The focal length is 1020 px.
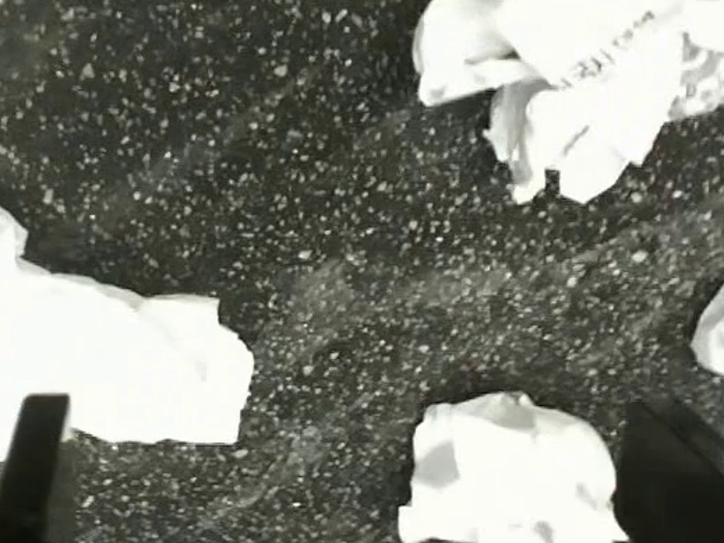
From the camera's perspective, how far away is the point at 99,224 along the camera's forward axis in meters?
0.32

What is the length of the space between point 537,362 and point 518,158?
0.12 metres

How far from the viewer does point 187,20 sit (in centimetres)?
29.2

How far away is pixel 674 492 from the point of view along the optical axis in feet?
0.50

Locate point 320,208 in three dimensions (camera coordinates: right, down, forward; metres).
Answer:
(-0.014, -0.021, 0.341)

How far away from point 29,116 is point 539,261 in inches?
7.25

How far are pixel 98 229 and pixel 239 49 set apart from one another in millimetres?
74

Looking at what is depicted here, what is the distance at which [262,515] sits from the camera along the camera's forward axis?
1.384 feet

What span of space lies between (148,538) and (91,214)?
0.16 metres

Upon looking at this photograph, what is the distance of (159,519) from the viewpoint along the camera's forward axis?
40.8cm

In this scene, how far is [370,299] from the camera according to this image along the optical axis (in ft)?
1.21

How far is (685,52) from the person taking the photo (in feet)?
1.01

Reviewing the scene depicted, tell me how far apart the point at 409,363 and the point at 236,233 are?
0.09 m

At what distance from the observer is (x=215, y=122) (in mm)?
313

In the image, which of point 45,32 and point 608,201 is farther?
point 608,201

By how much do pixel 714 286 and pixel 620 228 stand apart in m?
0.05

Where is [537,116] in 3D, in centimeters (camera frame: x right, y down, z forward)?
(4.7, -4.3, 29.9)

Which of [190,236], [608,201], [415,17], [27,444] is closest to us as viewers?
[27,444]

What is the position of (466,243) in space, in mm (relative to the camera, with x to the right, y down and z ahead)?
(34, -9, 366)

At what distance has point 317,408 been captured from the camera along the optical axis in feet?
1.29

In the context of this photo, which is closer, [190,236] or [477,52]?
[477,52]

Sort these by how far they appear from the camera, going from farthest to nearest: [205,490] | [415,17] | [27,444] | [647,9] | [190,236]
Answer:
[205,490], [190,236], [415,17], [647,9], [27,444]

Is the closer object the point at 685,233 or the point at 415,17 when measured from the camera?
the point at 415,17
